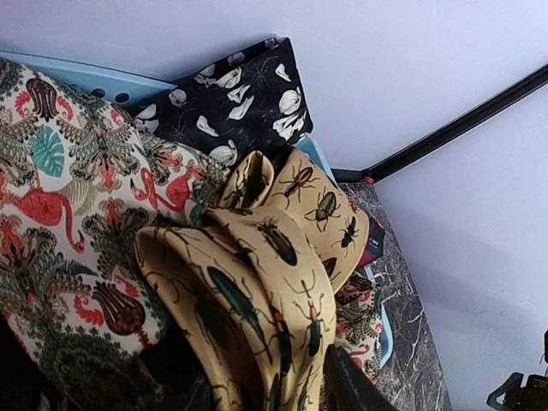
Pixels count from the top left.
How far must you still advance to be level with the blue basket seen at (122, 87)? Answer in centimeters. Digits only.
8.7

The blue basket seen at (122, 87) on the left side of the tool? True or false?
true

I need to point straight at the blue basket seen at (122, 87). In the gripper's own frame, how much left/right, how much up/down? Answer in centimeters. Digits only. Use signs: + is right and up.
-8.0, 9.0

